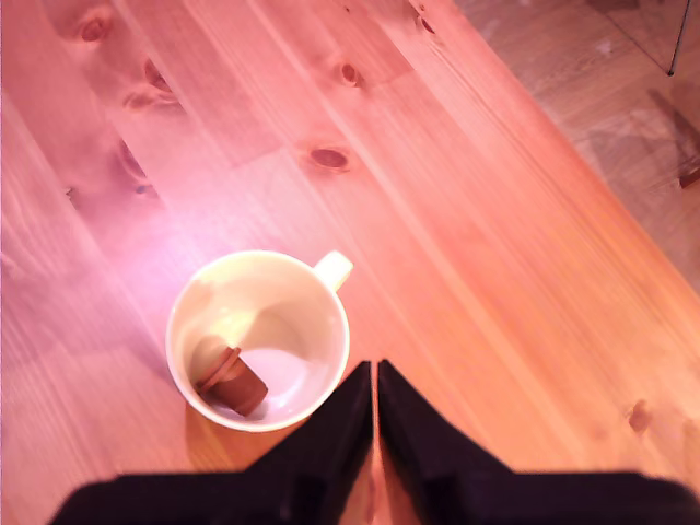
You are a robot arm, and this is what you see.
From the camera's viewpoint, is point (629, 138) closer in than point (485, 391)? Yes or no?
No
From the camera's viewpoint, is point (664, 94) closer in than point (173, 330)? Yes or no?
No
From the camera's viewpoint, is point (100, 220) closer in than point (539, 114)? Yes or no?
Yes
